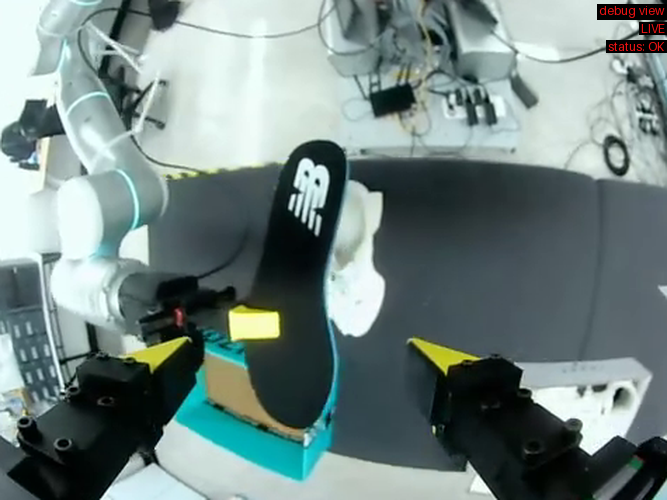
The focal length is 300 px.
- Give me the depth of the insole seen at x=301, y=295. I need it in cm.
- About 23.2 cm from the camera.
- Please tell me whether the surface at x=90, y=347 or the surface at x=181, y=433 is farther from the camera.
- The surface at x=90, y=347 is further.
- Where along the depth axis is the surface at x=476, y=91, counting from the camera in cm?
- Roughly 99.0 cm.
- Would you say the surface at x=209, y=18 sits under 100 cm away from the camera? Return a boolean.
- false
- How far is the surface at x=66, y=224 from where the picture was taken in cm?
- Approximately 27.6 cm.
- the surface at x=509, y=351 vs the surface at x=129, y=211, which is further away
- The surface at x=509, y=351 is farther.
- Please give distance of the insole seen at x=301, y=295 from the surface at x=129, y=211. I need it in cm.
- I get 28.6 cm.
